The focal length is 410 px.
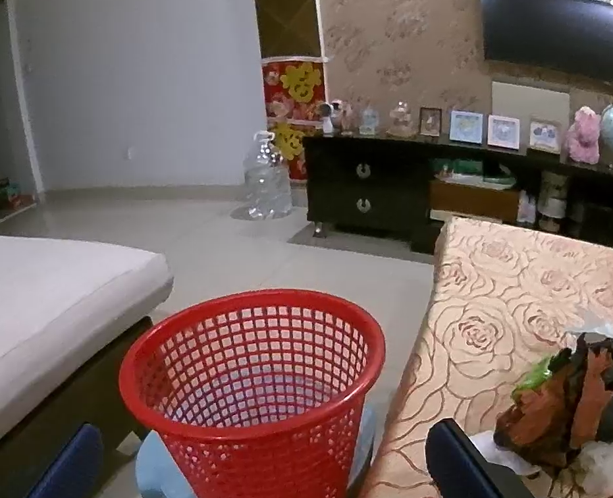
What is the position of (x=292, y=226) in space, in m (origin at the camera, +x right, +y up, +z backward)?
(-0.068, 0.109, -1.944)

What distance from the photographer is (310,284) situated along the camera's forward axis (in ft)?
4.604

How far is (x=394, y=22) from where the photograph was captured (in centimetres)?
169.2

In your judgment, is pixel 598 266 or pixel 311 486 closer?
pixel 311 486

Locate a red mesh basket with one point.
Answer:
(255, 402)

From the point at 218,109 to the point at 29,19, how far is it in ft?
7.164

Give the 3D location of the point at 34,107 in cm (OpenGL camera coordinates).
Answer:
(-231.5, 136.0, -286.1)

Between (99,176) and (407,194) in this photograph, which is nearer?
(407,194)

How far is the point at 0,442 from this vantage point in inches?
13.91

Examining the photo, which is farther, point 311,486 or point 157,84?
point 157,84

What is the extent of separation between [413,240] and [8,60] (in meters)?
3.735

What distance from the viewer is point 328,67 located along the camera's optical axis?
6.231 ft

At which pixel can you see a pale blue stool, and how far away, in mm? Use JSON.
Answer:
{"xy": [170, 495], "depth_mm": 358}

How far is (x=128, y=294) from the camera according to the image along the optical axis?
0.551 m

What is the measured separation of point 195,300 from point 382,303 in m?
0.628

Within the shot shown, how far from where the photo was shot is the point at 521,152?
135.4cm

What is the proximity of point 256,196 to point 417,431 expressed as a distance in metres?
1.839

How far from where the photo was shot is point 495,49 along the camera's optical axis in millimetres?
1444

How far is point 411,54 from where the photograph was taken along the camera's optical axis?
1726mm

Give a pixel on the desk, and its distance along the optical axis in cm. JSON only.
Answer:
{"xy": [492, 297], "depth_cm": 49.4}
